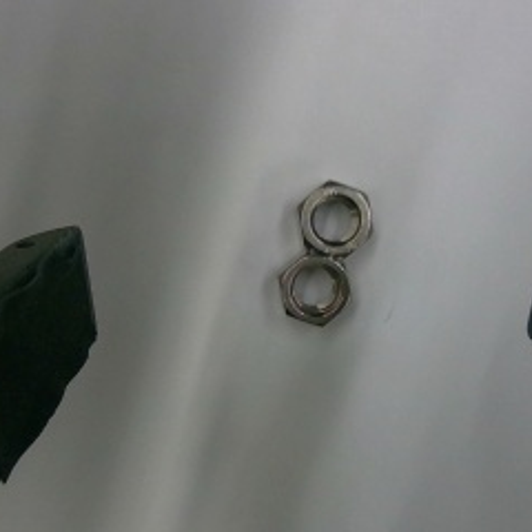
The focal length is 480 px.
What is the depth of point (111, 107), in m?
0.149
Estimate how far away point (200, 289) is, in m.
0.155
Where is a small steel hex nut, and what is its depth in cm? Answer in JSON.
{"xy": [318, 315], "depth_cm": 14.7}
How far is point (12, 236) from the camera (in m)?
0.151
